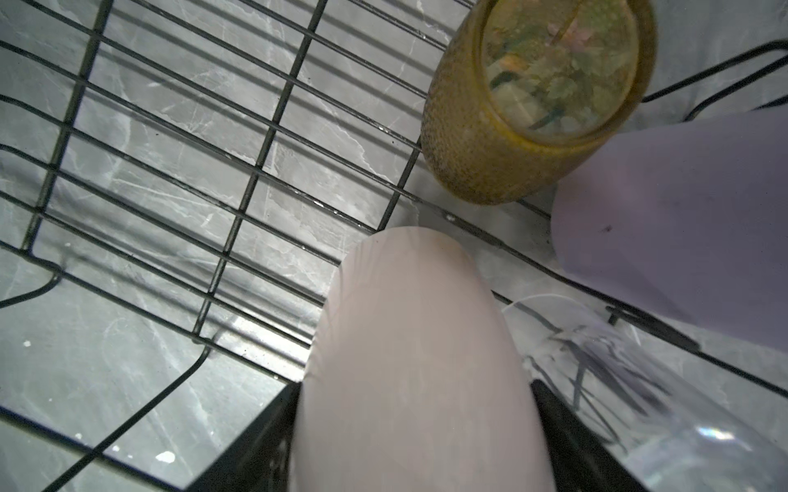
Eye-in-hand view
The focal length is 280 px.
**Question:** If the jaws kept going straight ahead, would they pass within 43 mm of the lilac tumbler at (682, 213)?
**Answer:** No.

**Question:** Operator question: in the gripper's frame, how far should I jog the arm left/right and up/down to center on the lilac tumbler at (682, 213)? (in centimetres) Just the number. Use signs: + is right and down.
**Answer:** 8.8, -5.4

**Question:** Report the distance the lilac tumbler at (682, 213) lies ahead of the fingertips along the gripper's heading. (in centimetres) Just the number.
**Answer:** 2.0

